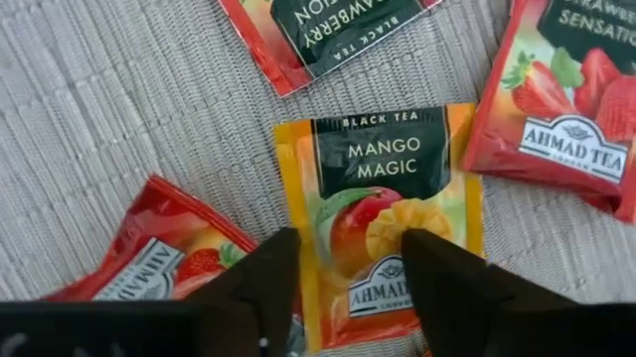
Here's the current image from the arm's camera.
<question>What's the distance to the surface at <380, 82> from the camera position? Answer in cm.</question>
<answer>About 9.6 centimetres.</answer>
<question>Which of the surface at <349, 293> or the surface at <475, 279> is the shorter distance from the camera?</question>
<answer>The surface at <475, 279>.</answer>
<question>How far away from the viewer does the surface at <29, 221> sit? Answer in cm.</question>
<answer>About 9.1 centimetres.</answer>
<question>Need depth of the surface at <424, 311> from the camera. Answer in cm.</question>
<answer>About 8.7 centimetres.</answer>
<question>Please give distance of the surface at <478, 268> from the surface at <223, 266>. Answer in cm.</question>
<answer>About 6.6 centimetres.</answer>
<question>What's the depth to the surface at <223, 266>? Answer in cm.</question>
<answer>About 9.1 centimetres.</answer>
<question>Tell me the distance from the viewpoint to the surface at <478, 268>. Answer in cm.</question>
<answer>About 7.3 centimetres.</answer>
